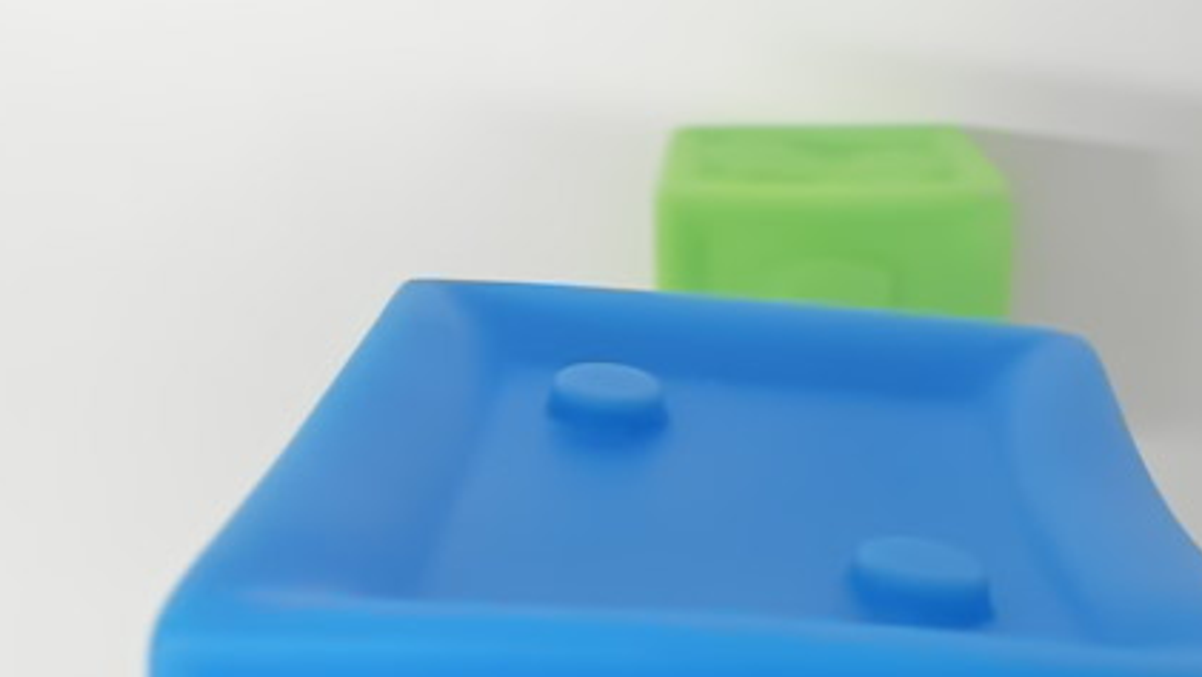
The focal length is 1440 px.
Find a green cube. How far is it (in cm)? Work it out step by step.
Position in the image: (829, 215)
Endpoints: (655, 205), (1011, 225)
Size in the image = √((1011 - 655)² + (225 - 205)²) = 357 px
Real size ≈ 5.3 cm
Depth = focal length × real size / size in the image = 1440 × 5.3 / 357 = 21.4 cm
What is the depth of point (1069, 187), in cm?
26.4
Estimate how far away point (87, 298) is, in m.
0.270
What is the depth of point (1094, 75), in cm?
25.8
